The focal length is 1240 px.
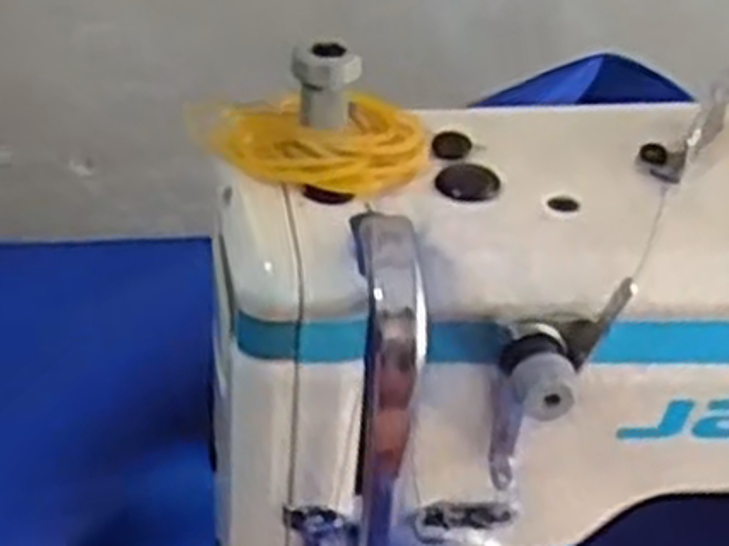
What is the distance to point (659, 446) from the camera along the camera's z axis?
32.8 centimetres

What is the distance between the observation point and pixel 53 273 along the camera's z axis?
0.559 metres

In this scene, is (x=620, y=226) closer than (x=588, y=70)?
Yes

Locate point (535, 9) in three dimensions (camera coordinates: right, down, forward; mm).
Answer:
(105, -163, 774)

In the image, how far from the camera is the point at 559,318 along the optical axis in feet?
0.976

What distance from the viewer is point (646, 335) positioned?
0.997ft

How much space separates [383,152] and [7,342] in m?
0.250

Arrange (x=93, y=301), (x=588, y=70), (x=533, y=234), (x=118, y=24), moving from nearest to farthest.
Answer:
(x=533, y=234) < (x=93, y=301) < (x=588, y=70) < (x=118, y=24)

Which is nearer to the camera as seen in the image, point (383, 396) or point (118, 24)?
point (383, 396)

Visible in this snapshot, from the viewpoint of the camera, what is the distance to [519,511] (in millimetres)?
335

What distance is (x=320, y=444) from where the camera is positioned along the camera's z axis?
0.313m

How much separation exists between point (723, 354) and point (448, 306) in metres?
0.071

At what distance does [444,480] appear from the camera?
1.073ft

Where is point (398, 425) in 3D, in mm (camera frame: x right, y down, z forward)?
(7, 33, 270)

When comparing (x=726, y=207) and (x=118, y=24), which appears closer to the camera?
(x=726, y=207)

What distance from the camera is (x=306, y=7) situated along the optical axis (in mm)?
770

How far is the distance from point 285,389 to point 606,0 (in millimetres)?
543

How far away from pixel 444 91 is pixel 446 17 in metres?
0.047

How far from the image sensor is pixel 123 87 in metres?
0.789

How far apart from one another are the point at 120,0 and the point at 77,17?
2.9 cm

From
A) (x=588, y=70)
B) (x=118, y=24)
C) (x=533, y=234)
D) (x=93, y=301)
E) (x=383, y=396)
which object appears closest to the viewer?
(x=383, y=396)

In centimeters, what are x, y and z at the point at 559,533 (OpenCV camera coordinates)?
(5.3, 7.1, 34.4)

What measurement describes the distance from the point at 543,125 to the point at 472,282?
0.072 m
